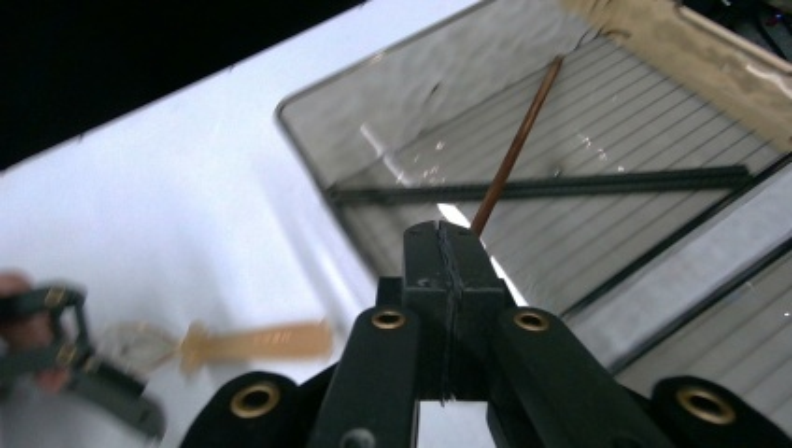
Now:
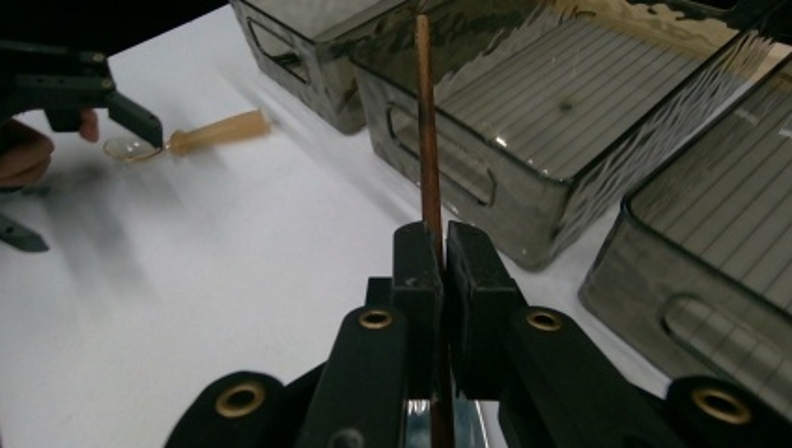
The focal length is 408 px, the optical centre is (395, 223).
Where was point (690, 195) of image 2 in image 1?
out of view
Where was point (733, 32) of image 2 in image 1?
out of view
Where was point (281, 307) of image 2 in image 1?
out of view
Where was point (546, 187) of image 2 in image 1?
out of view
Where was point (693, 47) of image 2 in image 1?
out of view
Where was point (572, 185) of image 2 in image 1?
out of view
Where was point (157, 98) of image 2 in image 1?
[173, 219]
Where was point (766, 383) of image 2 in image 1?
out of view
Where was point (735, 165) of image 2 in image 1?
out of view
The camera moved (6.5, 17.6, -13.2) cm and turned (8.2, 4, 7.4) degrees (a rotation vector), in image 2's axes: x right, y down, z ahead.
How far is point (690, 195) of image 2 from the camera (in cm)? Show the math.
Same point in image 1: out of view, so can't triangulate
Depth ~ 23.8 cm
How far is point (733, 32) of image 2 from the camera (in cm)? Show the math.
Same point in image 1: out of view, so can't triangulate
Depth ~ 29.8 cm
